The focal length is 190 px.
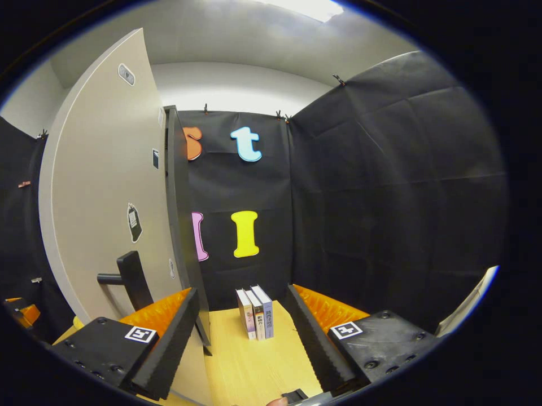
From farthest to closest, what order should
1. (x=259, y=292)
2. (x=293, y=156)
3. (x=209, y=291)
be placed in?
(x=293, y=156) > (x=209, y=291) > (x=259, y=292)

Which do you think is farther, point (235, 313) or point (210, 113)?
point (210, 113)

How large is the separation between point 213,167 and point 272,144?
1.530 ft

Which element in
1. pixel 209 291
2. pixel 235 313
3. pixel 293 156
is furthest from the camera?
pixel 293 156

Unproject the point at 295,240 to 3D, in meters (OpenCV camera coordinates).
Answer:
(0.177, 0.293, 1.232)

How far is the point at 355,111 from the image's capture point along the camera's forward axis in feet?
2.271

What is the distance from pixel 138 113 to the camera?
0.662ft

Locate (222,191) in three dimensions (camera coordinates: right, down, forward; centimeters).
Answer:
(-28.4, -7.9, 104.4)

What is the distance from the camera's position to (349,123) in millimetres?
747

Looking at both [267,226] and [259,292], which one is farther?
[267,226]

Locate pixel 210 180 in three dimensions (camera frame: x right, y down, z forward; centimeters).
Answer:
(-35.2, -15.1, 101.1)

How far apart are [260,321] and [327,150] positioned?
38.06 inches

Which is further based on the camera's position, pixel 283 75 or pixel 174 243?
pixel 283 75

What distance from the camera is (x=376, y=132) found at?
624 millimetres

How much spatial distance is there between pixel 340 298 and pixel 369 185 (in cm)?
67.5

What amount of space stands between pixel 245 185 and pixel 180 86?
3.241 ft

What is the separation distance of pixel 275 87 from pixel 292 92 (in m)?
0.174

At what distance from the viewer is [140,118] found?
216 millimetres

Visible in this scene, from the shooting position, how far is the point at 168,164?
37.8cm

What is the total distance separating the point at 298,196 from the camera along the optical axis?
1.201m

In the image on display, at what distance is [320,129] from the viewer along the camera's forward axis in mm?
948

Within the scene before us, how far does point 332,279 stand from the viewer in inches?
35.14

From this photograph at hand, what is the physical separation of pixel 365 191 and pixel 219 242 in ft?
2.760
